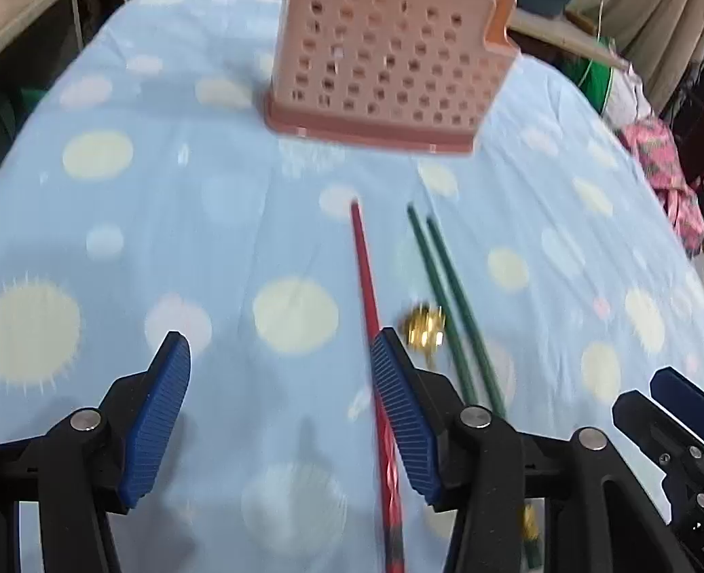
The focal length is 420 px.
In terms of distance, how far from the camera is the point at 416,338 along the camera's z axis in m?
0.230

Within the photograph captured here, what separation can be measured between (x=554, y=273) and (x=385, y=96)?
0.603ft

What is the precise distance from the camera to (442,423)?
8.5 cm

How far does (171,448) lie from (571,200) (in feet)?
1.231

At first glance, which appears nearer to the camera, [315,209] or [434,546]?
[434,546]

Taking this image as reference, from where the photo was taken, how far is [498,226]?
0.304 metres

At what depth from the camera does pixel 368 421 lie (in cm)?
20.4

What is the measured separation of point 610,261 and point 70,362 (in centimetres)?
40.5

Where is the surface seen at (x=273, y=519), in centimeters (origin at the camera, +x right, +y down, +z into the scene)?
(-3.0, 10.7, 16.6)

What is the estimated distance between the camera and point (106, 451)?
2.64 inches

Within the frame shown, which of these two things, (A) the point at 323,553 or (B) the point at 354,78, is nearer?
(A) the point at 323,553

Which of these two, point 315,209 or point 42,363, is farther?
point 315,209

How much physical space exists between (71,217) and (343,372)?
0.610 ft

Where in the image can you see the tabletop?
(156, 209)

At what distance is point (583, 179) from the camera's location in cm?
38.4

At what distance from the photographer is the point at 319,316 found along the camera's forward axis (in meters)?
0.227

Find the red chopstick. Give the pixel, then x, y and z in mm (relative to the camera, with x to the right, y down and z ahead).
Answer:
[387, 478], at (20, 94, 190)

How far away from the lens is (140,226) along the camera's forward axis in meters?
0.223

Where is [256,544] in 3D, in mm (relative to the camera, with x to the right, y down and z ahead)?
(-36, 117, 158)
